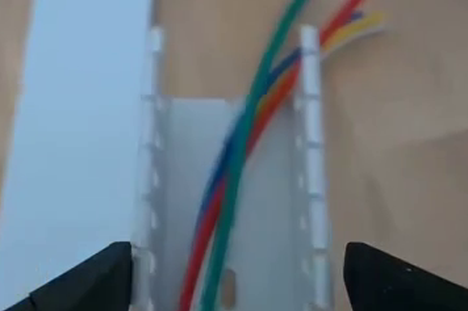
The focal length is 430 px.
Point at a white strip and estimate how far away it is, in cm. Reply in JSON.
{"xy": [67, 205], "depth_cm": 16.1}
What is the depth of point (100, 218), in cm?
15.9
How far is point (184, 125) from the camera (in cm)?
16.7
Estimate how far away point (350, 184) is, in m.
0.159
